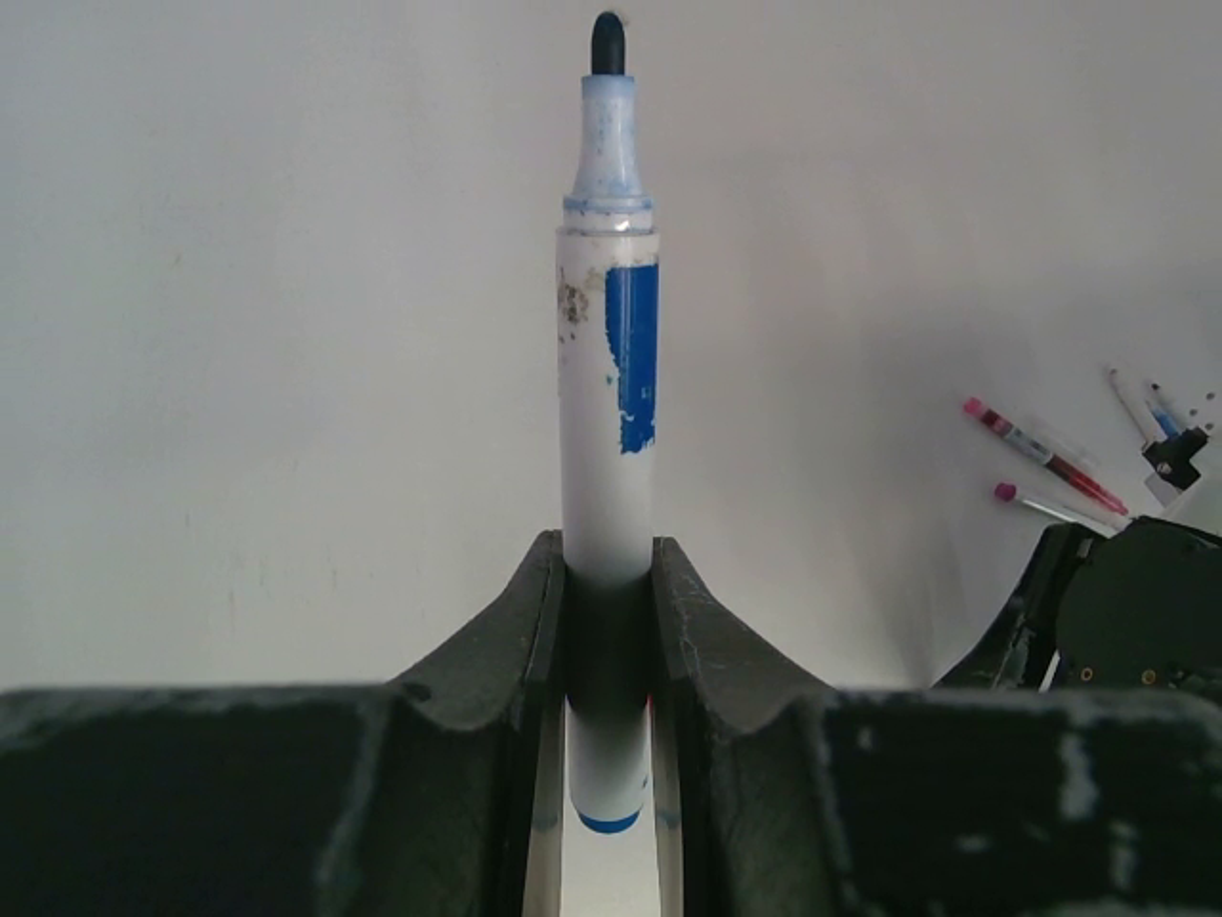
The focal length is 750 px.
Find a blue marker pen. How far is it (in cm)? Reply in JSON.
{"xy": [608, 237], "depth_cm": 10.1}
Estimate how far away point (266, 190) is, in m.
0.420
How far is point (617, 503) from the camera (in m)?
0.115
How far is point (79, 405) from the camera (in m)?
0.372
